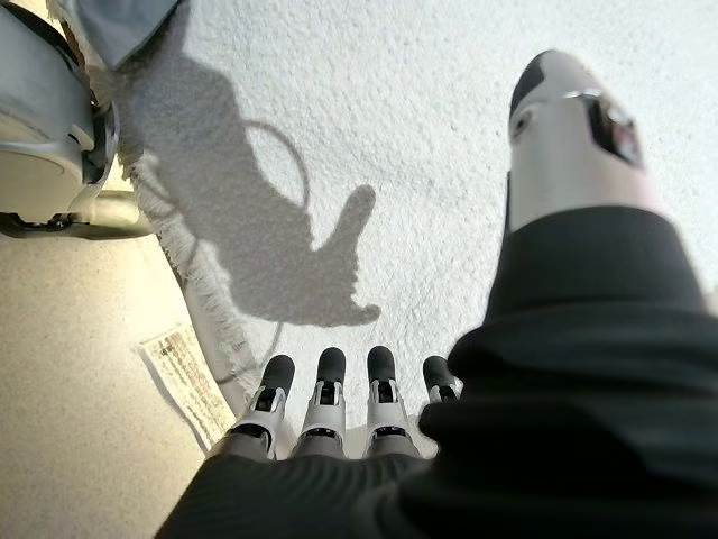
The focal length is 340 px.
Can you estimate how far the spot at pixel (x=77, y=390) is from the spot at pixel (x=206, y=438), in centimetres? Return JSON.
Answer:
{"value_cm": 18.0}
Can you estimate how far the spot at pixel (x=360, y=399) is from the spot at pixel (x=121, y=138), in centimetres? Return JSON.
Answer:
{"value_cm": 28.5}
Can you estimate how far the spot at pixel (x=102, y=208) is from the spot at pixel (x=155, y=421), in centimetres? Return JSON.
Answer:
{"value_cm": 30.1}
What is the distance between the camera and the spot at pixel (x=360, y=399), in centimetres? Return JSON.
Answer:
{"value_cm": 28.0}
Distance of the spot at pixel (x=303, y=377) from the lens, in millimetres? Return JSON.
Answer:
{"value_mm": 288}
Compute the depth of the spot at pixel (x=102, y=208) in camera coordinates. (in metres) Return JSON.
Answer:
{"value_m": 0.462}
